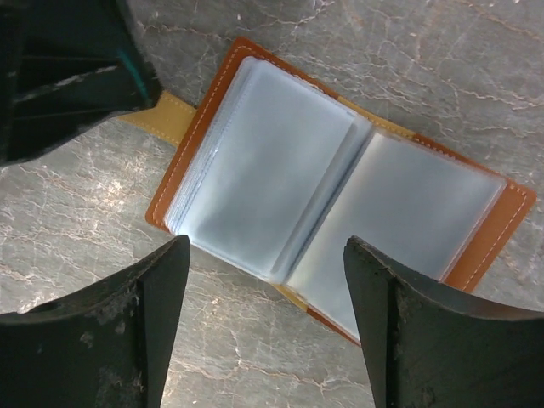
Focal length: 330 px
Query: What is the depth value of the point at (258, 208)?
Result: ~16.6 cm
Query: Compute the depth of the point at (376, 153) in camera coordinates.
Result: ~16.2 cm
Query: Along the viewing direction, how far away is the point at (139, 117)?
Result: ~16.5 cm
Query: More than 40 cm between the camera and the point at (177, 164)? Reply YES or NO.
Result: NO
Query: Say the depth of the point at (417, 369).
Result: ~7.9 cm
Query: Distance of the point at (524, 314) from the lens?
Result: ~6.6 cm
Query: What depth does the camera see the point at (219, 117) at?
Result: ~16.2 cm
